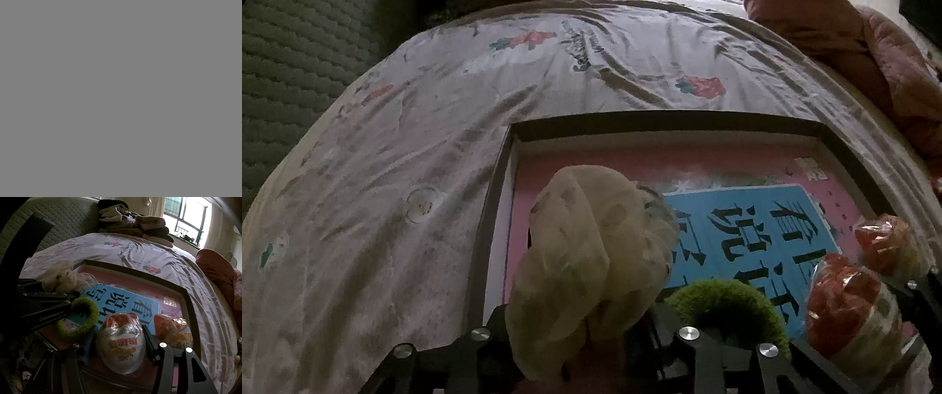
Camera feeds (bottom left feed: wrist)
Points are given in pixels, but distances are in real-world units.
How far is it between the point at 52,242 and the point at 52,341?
0.82 meters

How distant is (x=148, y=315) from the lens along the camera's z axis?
0.16m

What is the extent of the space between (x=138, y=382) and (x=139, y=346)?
6.1 cm

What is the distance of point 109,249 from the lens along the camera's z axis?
15.08 inches

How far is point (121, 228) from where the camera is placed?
2.882 feet

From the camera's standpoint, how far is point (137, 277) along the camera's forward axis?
23.0 cm

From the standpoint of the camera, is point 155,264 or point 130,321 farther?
point 155,264

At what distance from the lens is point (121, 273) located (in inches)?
9.31

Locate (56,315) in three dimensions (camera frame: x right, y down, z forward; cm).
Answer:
(-6.7, 1.3, 8.2)

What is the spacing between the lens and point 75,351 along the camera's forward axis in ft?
0.21

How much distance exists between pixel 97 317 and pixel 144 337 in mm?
72

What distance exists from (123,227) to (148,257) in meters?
0.89

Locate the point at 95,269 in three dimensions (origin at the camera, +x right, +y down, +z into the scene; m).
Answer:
(-0.071, -0.095, 0.249)

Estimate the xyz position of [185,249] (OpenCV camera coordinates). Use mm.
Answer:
(1839, -1492, 1814)

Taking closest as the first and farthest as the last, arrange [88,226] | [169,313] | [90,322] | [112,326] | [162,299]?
1. [112,326]
2. [90,322]
3. [169,313]
4. [162,299]
5. [88,226]

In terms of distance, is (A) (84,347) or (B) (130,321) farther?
(B) (130,321)

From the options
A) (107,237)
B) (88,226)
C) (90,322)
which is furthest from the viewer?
(88,226)

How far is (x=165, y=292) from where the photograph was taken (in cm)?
21.7

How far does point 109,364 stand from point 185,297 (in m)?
0.22

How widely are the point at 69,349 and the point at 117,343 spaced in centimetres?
4.5

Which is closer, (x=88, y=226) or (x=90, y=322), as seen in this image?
(x=90, y=322)

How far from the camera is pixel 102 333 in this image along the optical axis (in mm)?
90

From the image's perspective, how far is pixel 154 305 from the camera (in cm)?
18.4
